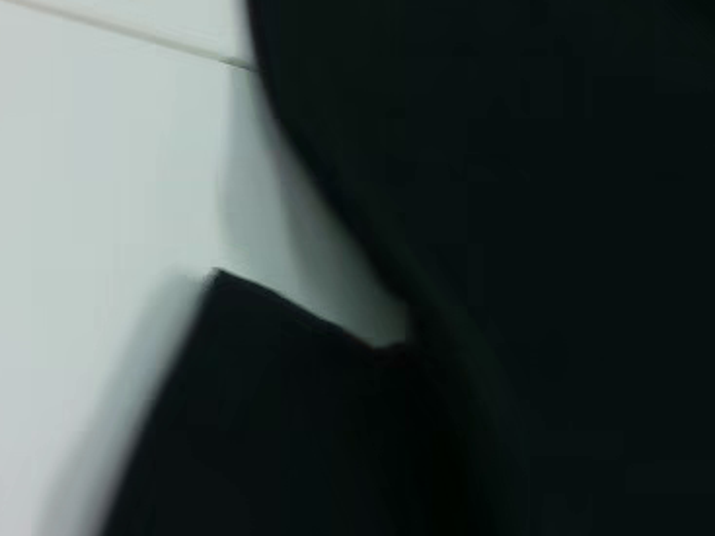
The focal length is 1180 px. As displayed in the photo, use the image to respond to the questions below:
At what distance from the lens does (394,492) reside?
29.2cm

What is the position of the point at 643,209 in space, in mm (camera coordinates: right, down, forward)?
(96, -20, 411)

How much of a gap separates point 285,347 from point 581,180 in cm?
14.5

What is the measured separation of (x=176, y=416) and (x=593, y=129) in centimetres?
21.4

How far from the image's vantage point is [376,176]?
363mm

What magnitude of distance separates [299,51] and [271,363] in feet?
0.417

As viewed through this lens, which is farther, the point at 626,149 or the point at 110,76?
the point at 626,149

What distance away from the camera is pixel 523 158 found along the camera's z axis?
1.299ft

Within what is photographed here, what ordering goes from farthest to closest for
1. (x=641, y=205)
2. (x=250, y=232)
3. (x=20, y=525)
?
(x=641, y=205)
(x=250, y=232)
(x=20, y=525)

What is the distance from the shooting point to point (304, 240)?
0.336m

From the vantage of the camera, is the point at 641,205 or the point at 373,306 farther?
the point at 641,205

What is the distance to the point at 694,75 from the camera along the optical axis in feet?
1.574

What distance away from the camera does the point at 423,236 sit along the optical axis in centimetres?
35.3

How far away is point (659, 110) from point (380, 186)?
0.145 m

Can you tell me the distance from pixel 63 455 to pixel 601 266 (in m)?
0.191

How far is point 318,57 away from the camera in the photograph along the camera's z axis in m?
0.387

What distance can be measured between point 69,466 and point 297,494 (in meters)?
0.054

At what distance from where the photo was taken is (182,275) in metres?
0.308

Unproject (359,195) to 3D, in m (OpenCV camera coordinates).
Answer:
(0.001, -0.021, 0.353)

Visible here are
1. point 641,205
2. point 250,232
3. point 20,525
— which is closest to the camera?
point 20,525

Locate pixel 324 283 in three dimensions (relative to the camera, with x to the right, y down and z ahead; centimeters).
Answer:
(-0.9, 0.4, 32.7)

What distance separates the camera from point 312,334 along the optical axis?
313mm

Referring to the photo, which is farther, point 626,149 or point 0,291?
point 626,149
